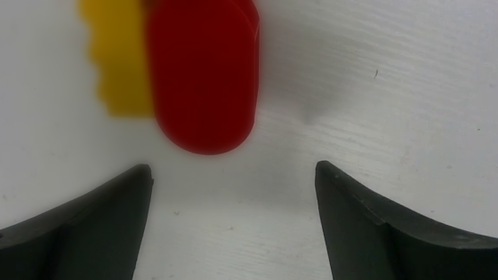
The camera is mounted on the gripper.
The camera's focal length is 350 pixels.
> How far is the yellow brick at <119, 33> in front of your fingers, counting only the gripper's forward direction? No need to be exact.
about 2cm
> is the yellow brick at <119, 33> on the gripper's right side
no
